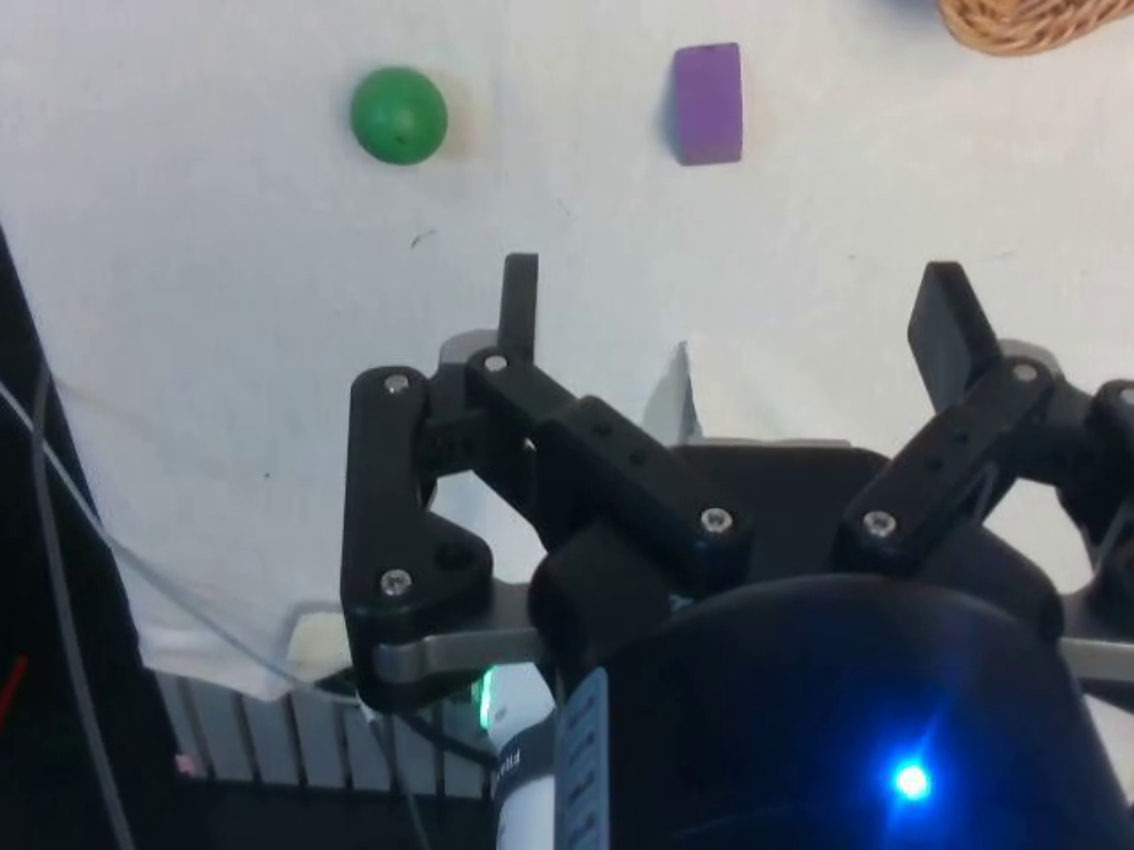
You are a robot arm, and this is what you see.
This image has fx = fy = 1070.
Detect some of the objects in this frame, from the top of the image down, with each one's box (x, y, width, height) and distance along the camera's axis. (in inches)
1. purple block: [673, 42, 69, 123]; 18.9 in
2. green ball: [351, 67, 97, 98]; 18.8 in

